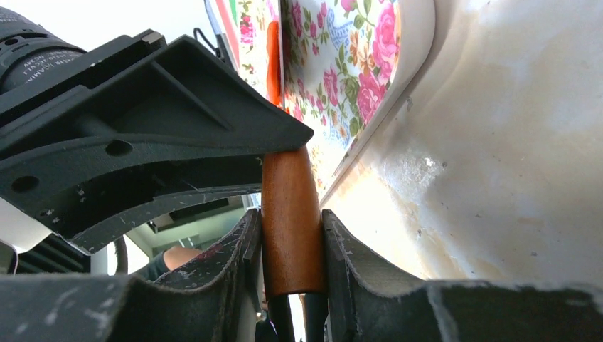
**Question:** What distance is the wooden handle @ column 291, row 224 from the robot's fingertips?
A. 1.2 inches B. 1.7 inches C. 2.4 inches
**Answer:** A.

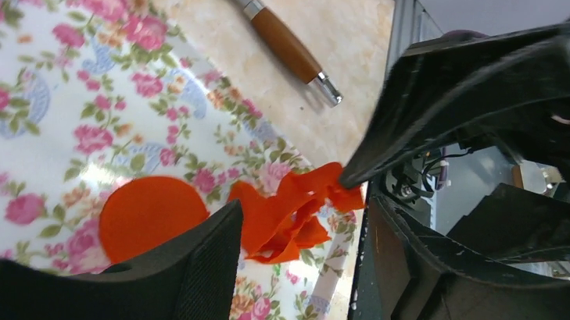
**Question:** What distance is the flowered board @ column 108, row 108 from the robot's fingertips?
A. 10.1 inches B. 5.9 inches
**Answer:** B.

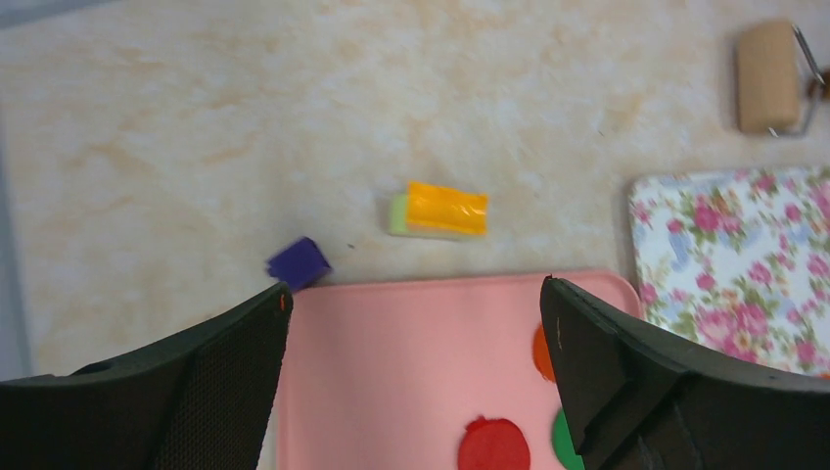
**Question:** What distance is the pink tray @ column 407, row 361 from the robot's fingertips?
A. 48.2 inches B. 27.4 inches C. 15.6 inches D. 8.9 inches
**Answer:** D.

